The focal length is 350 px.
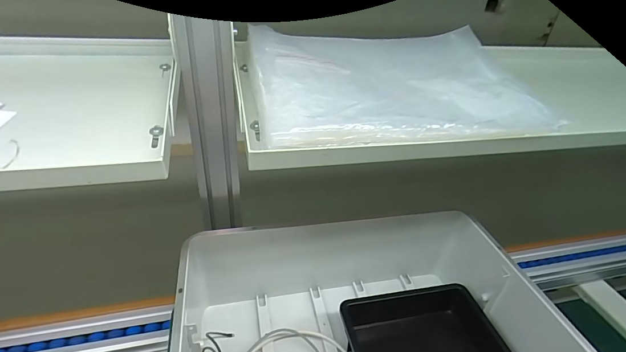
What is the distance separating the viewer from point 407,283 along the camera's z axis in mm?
886

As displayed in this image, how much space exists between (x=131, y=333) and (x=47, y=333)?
16.8 cm

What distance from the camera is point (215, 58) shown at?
0.565m

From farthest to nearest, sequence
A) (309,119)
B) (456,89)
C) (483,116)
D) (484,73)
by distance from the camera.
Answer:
(484,73) → (456,89) → (483,116) → (309,119)

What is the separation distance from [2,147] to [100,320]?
0.541m

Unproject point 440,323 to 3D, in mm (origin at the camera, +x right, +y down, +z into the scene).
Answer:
(286, 330, 774)

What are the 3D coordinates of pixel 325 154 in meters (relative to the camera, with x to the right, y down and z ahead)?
(0.015, -0.027, 0.420)

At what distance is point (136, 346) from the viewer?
0.783 meters

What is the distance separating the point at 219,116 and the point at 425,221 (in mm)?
538

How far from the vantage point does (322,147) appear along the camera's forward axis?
41.1cm

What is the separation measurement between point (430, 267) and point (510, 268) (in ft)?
0.760

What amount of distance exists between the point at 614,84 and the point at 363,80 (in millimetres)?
875

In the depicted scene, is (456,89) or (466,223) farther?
(466,223)

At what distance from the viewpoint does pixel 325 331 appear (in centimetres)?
75.1

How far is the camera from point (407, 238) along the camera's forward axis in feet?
2.874

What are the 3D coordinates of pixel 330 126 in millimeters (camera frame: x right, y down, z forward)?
(19, -54, 380)

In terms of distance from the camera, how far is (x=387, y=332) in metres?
0.741

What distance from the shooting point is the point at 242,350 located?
2.305ft

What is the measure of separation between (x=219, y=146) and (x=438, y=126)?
0.402 m

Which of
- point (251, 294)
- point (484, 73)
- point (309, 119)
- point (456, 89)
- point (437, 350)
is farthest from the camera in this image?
point (251, 294)

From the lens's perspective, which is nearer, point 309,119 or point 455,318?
point 309,119

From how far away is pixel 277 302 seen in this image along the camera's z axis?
2.633 feet

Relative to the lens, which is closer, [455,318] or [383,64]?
[383,64]
